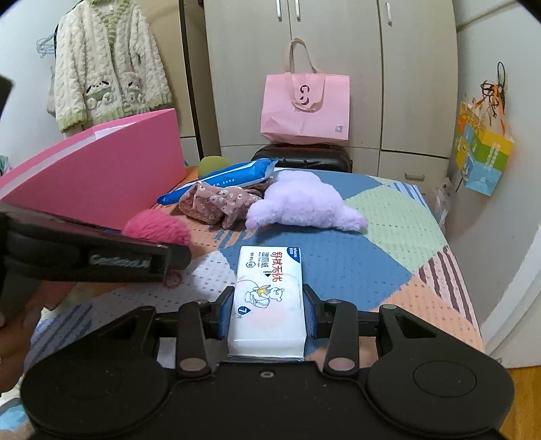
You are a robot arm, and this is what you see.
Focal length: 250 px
Operator: What is the depth value of the spot at (324, 288)? Answer in cm.
Robot: 17.6
Operator: What's the distance to the spot at (308, 193) from the camera position? Answer in cm.
Robot: 22.2
Operator: how far away is the spot at (362, 119) from the camera in this shot
Answer in cm.
Robot: 87.9
Operator: Give the depth of the spot at (289, 417) relative to the camera. Answer in cm.
Robot: 4.1
